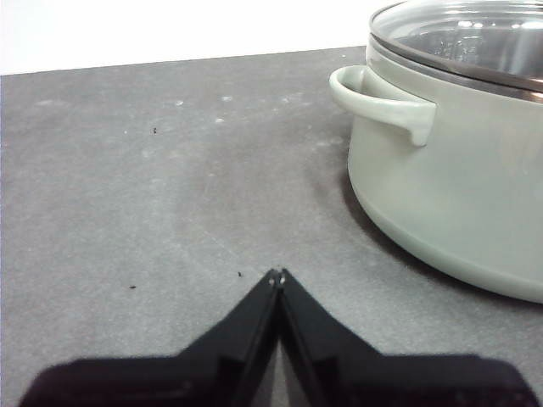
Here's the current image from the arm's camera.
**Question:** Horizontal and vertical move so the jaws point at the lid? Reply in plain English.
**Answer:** Slide 18.1 centimeters to the right and 8.8 centimeters up.

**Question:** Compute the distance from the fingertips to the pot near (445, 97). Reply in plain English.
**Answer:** That's about 13.0 centimeters.

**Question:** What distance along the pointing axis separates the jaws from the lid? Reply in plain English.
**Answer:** Approx. 25.0 centimeters.

